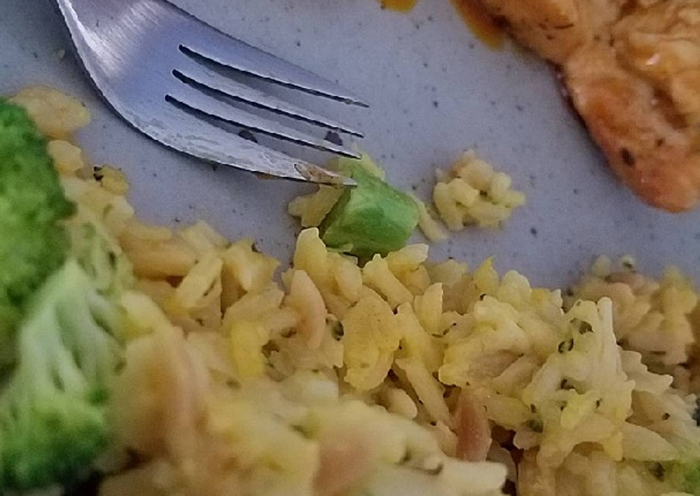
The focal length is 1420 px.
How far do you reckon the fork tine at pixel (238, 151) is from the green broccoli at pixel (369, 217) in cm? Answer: ~3.1cm
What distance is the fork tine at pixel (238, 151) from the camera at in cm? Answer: ~28.8cm
